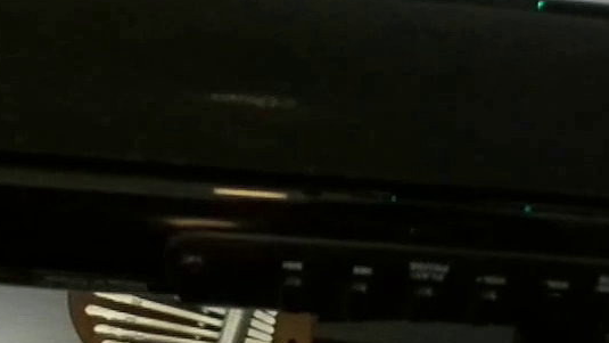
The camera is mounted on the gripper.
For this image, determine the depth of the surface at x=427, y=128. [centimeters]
16.4
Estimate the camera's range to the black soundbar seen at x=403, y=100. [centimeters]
16.8
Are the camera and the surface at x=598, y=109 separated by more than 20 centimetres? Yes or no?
No.
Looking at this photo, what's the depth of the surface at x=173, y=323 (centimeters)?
23.1
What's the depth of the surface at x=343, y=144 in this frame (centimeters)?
16.3
